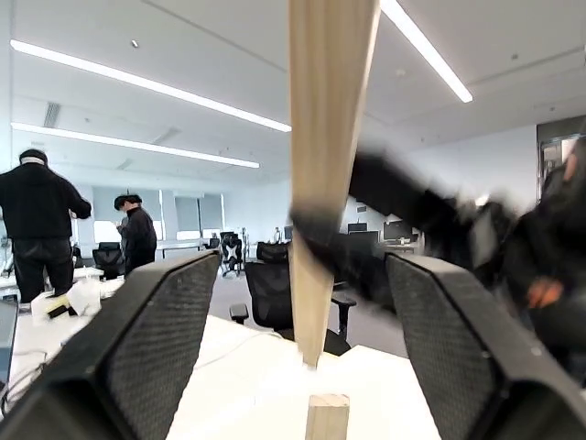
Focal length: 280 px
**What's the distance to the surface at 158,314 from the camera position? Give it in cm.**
6.3 centimeters

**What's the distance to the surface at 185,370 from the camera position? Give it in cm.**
7.6 centimeters

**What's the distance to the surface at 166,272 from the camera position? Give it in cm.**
6.9 centimeters

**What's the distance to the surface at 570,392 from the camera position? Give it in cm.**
4.2 centimeters

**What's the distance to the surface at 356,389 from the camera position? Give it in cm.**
64.4 centimeters

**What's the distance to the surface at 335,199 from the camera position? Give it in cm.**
12.2 centimeters

